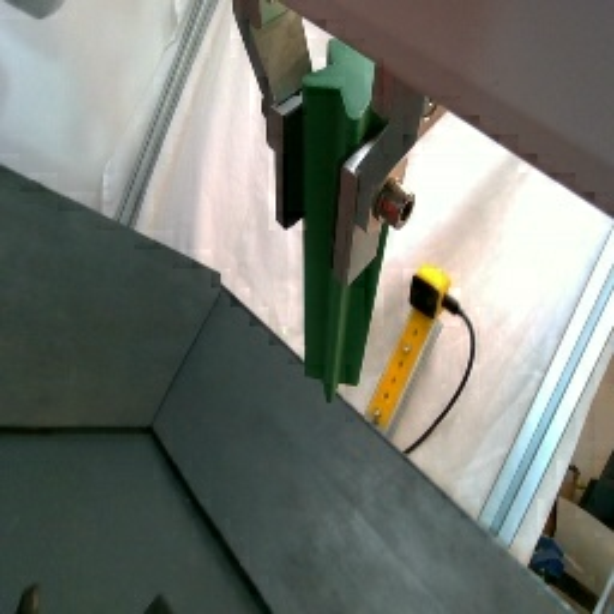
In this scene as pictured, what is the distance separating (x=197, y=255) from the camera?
832mm

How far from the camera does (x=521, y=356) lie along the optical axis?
494 millimetres

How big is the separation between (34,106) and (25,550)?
819mm

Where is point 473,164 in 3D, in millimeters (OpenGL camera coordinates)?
(271, 170, -581)

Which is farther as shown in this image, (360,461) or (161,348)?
(161,348)

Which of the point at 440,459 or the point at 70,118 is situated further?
the point at 70,118

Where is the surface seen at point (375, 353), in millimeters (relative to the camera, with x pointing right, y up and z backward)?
(119, -52, -592)

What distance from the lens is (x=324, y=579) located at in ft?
1.24

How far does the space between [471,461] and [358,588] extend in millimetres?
222

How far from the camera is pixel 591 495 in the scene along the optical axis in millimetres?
3041

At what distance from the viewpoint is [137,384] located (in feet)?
1.59

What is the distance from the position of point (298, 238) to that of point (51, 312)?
16.40 inches

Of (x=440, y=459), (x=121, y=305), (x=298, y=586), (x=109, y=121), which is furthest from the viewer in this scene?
(x=109, y=121)

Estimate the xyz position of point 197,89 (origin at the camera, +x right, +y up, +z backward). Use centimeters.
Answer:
(-25.7, 41.6, -94.2)

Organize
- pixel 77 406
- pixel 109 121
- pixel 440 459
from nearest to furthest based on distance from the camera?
pixel 77 406, pixel 440 459, pixel 109 121

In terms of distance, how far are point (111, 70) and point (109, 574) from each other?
2.984 ft

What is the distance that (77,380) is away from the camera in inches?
16.60

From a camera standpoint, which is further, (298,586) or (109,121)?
(109,121)

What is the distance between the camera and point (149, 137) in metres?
0.96

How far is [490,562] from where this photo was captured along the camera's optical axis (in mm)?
381

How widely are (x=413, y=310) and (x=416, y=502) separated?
0.645 feet

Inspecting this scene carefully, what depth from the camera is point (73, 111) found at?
2.905 feet

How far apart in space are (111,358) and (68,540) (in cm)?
18.2
